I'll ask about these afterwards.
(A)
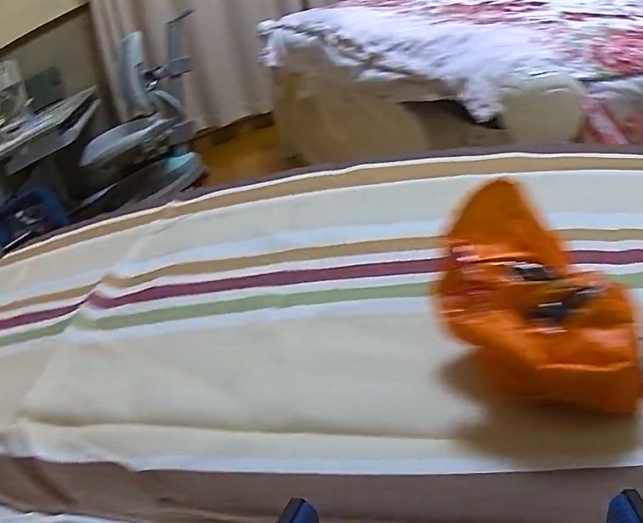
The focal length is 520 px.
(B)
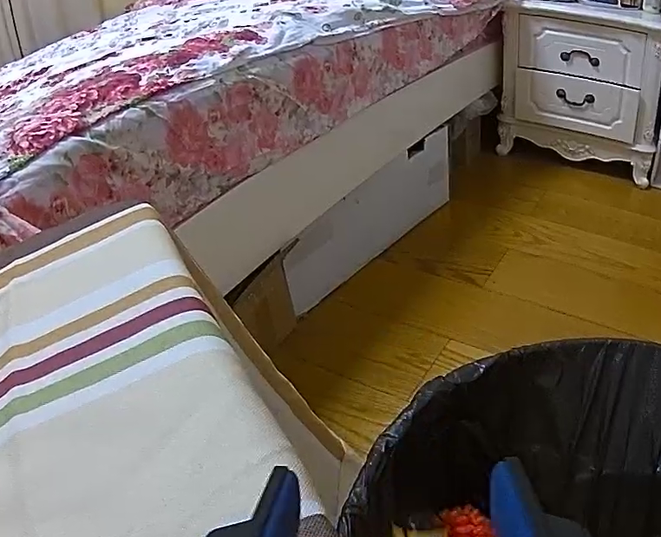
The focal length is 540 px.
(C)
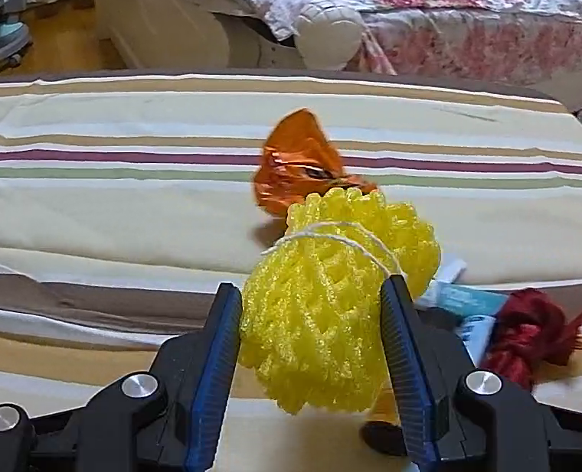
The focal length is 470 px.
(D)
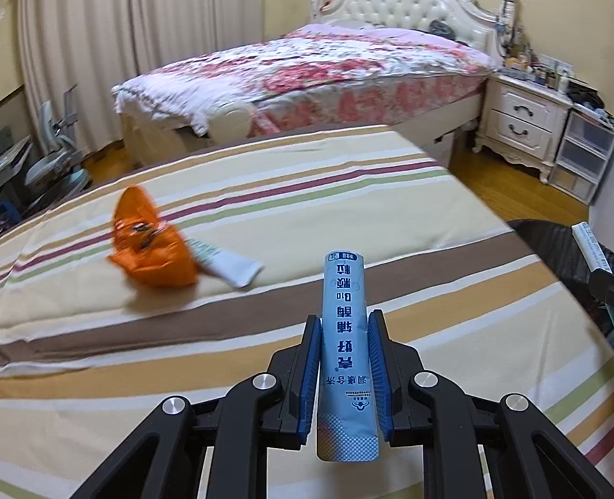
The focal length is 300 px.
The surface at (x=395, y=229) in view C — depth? 13 cm
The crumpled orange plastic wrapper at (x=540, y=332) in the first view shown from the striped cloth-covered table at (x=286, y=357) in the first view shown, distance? 11 cm
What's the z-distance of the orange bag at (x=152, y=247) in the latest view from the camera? 18 cm
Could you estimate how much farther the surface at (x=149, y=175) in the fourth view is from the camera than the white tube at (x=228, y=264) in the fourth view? 14 cm
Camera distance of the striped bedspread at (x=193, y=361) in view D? 16 cm
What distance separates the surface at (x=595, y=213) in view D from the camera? 103 cm
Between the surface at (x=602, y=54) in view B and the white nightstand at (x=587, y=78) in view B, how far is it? 10 cm
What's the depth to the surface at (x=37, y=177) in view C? 29 cm
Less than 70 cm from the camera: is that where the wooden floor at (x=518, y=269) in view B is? No
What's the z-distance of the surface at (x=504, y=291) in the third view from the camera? 24 cm
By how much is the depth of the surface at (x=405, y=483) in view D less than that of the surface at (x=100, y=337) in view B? 12 cm
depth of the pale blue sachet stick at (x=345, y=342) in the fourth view 11 cm
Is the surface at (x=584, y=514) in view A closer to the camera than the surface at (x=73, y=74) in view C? Yes
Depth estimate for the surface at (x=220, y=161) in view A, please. 257 cm
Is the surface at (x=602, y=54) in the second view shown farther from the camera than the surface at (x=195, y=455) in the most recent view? Yes
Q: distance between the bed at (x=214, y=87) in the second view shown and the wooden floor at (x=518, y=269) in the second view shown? 83 cm
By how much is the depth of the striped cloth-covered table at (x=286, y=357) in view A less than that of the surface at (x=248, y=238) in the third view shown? 5 cm
